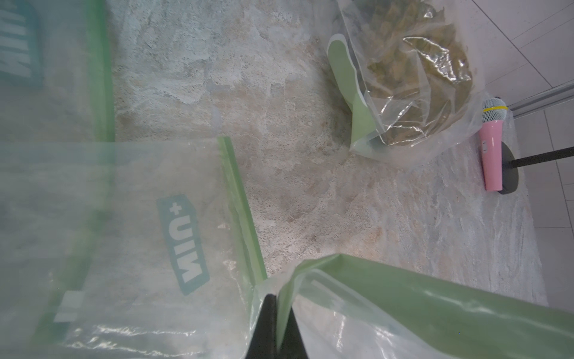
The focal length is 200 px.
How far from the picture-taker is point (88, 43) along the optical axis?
0.506 ft

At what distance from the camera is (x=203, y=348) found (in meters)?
0.151

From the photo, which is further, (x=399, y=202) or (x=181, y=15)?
(x=399, y=202)

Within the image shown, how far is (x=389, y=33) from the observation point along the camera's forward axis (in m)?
0.207

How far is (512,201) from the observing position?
455mm

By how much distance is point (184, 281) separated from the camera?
0.151 metres

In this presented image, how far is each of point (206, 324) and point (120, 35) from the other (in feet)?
0.757

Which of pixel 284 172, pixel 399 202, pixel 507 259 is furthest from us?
pixel 507 259

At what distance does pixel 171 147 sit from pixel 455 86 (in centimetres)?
26.5

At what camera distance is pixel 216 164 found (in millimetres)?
182

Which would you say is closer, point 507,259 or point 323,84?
point 323,84

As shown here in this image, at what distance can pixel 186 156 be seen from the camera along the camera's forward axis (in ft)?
0.566

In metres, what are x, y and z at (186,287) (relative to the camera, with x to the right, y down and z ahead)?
(-0.069, 0.070, 0.151)

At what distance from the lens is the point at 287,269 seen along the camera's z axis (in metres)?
0.198

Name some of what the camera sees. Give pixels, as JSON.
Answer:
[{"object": "zip-top bag", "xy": [435, 298]}]

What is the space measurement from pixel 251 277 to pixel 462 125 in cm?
28.1

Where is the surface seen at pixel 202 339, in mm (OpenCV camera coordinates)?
(-58, 108, 152)

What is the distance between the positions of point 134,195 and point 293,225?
140 mm
